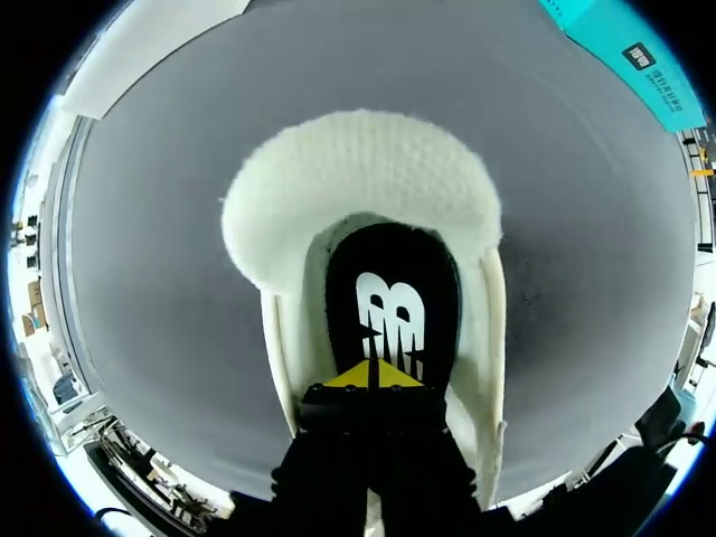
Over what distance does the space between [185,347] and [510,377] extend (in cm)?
28.4

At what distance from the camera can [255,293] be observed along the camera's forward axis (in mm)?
145

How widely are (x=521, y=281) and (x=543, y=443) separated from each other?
22.6cm

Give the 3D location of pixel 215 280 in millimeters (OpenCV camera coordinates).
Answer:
(-117, 4, 144)

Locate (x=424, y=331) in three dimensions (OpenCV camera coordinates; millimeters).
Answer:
(24, 28, 112)

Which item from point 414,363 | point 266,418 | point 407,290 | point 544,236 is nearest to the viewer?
point 407,290

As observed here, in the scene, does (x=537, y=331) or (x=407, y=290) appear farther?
(x=537, y=331)

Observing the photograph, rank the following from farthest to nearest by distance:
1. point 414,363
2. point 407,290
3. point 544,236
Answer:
point 544,236
point 414,363
point 407,290

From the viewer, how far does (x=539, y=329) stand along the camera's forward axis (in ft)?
0.487

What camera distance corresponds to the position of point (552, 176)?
0.128m

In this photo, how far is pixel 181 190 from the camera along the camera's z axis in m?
0.133

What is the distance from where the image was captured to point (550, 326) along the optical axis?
148 mm

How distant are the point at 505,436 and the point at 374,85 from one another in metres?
0.322

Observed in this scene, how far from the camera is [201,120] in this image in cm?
12.3

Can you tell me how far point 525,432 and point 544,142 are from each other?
0.893 ft

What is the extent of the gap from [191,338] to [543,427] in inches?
14.32

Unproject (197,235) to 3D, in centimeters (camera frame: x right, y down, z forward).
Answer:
(-13.4, -3.0, 13.9)

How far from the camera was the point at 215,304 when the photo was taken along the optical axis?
147mm

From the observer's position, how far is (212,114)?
0.403 ft

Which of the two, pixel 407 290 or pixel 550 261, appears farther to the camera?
pixel 550 261

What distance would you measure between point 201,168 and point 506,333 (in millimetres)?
262

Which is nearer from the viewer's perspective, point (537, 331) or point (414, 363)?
point (414, 363)

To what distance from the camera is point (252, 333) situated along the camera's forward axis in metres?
0.150
